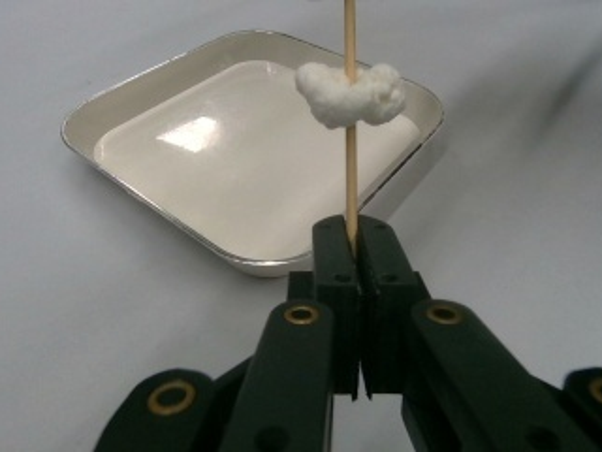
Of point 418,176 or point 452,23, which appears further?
point 452,23

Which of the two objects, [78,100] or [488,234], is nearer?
[488,234]

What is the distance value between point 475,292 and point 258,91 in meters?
0.169

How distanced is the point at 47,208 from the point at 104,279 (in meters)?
0.053

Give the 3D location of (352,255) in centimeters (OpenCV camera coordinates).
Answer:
(1.1, 0.6, 9.0)

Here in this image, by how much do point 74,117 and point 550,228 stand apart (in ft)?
0.754

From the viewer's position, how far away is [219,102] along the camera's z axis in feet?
0.786

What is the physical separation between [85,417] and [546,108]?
281 millimetres

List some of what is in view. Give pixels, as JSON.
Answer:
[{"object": "wooden skewer", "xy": [350, 177]}]

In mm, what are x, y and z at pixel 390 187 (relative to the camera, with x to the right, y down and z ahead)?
(43, -19, 197)

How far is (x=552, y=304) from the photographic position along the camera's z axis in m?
0.155

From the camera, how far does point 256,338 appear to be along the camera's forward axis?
0.474 feet

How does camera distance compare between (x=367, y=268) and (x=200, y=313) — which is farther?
(x=200, y=313)

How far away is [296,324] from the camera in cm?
6.9

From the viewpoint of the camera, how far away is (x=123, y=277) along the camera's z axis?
16.0 cm

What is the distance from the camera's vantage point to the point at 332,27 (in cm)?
31.9

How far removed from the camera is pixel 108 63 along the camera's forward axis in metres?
0.272

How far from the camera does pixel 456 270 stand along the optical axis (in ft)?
0.543
